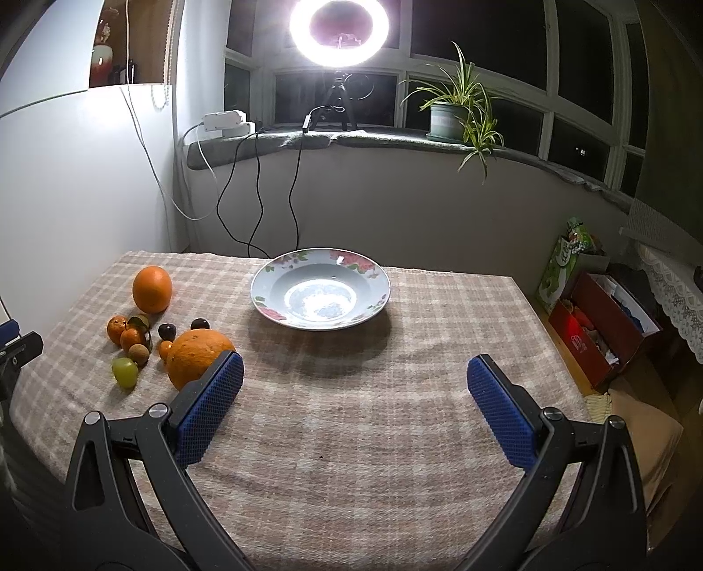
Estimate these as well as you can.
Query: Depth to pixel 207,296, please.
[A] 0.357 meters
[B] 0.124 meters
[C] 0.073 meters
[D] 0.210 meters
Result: A
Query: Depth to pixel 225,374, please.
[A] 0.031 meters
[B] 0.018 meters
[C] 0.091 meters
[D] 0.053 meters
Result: C
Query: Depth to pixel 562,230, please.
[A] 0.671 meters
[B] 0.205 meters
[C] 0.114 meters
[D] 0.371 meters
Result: A
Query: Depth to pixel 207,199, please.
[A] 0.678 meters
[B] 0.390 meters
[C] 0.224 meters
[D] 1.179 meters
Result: A
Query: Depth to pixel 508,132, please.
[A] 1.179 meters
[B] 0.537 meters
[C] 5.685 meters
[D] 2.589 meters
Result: A
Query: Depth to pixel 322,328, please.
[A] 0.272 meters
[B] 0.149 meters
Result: A
